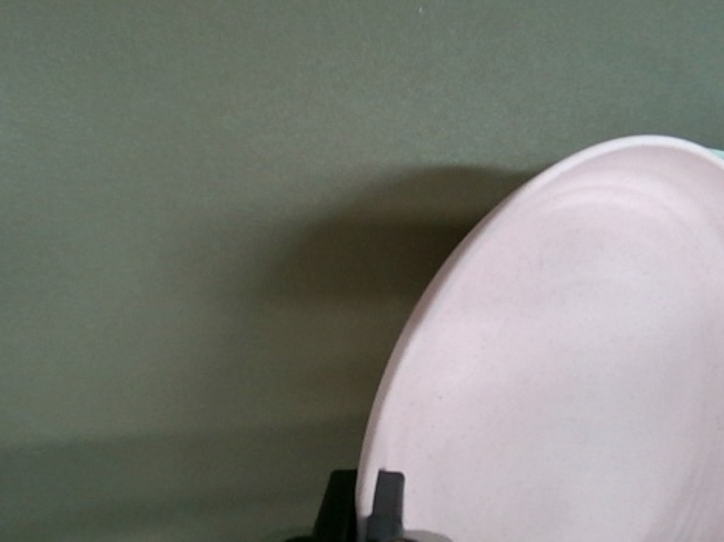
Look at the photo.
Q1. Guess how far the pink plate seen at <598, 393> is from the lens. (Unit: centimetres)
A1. 20.5 centimetres

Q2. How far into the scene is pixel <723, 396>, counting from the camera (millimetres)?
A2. 220 millimetres

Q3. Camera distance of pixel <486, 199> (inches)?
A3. 8.3 inches

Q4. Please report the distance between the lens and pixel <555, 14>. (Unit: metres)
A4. 0.210 metres

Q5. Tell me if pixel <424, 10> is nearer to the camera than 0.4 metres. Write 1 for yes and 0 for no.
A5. 1

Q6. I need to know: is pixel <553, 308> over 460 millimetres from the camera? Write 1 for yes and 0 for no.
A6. 0

